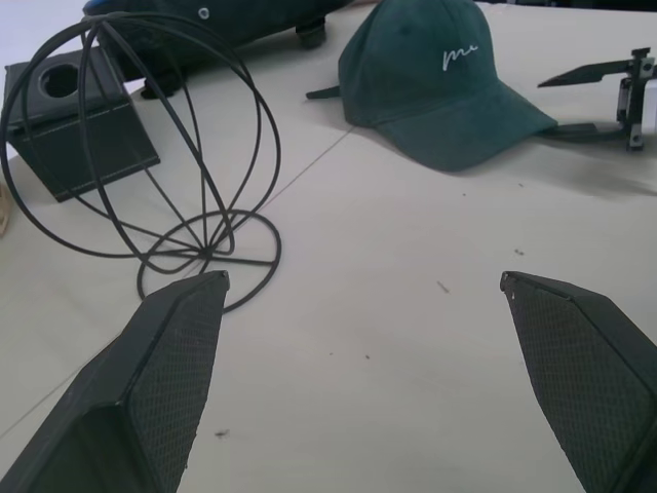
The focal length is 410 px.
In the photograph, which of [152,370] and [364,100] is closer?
[152,370]

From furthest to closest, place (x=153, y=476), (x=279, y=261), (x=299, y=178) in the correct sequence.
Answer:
(x=299, y=178), (x=279, y=261), (x=153, y=476)

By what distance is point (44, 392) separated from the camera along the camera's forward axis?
0.276 m

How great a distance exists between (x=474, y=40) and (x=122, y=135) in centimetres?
37.4

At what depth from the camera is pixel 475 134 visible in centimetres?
37.8

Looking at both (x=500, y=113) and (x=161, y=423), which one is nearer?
(x=161, y=423)

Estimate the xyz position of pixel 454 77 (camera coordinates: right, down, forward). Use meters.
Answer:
(0.123, -0.167, 0.392)

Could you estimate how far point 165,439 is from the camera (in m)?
0.066

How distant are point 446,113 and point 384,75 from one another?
0.073 metres

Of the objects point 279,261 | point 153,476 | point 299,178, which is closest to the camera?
point 153,476

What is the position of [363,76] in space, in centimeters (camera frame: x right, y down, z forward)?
(3.8, -17.9, 41.8)

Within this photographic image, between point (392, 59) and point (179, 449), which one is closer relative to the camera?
point (179, 449)

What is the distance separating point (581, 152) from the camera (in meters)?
0.367

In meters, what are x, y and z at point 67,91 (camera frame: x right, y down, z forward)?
(-0.304, -0.184, 0.468)

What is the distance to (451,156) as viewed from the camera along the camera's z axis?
0.378m

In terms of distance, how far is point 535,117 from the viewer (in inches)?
15.13

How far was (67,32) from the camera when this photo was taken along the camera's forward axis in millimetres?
196

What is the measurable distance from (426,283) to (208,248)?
0.181 metres

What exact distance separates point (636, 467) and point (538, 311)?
3.3cm

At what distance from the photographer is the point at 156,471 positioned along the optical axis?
63 mm

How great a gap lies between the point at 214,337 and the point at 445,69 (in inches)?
15.12

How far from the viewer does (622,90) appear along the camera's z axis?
13.53 inches

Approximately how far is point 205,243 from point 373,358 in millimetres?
174
